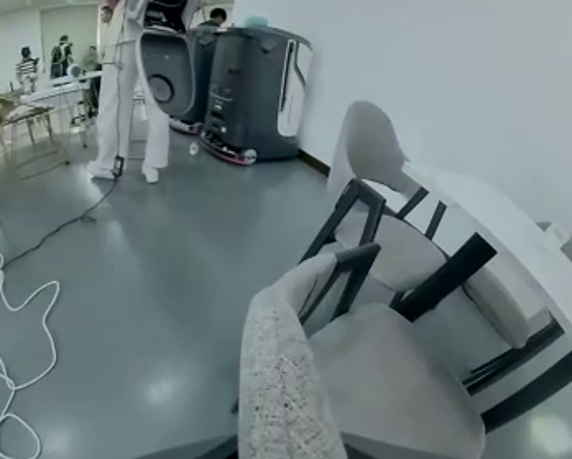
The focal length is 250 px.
distance camera to the surface at (474, 377) - 78.1 centimeters
viewer distance to the surface at (441, 102) - 152.4 centimeters
the surface at (51, 265) z-depth - 88.8 centimeters
the surface at (216, 313) distance from viewpoint - 92.2 centimeters
range to the surface at (155, 214) - 134.2 centimeters
distance camera to the surface at (321, 232) - 82.3 centimeters
